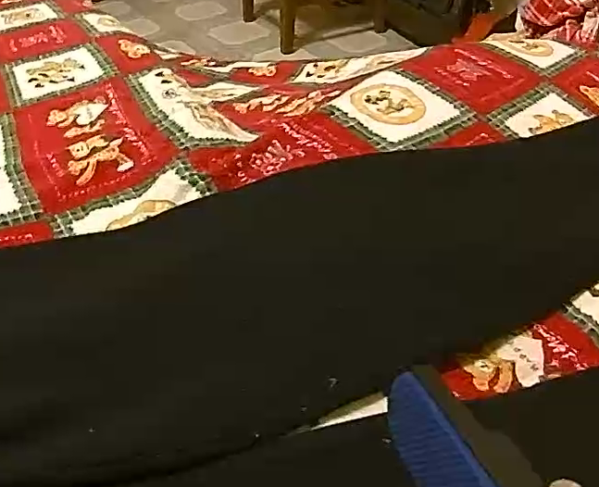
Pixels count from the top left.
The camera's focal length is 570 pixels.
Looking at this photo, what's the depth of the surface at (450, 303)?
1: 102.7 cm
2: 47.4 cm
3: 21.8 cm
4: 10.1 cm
3: 21.8 cm
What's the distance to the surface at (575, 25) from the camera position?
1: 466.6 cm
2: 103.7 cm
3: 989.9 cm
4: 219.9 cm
2: 103.7 cm
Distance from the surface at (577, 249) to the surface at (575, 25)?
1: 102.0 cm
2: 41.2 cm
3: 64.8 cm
1: 102.0 cm
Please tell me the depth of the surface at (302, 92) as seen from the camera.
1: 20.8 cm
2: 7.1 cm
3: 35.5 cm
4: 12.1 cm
3: 35.5 cm
